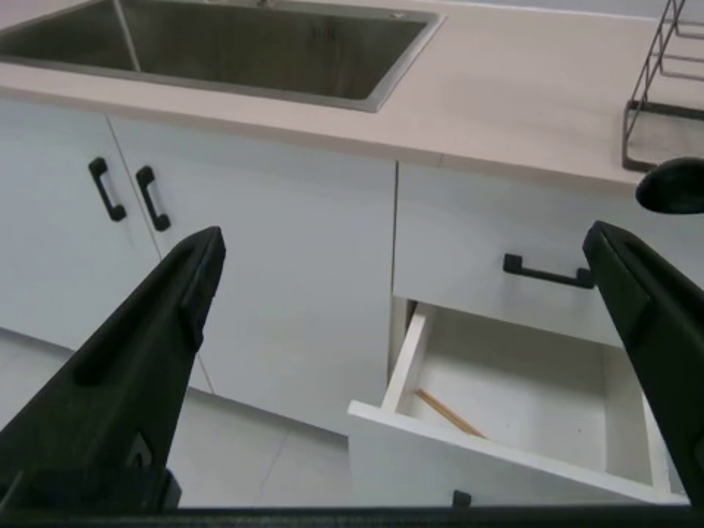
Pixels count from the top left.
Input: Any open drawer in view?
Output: Yes
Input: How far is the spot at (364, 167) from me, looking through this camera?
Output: Looks like 21.6 inches.
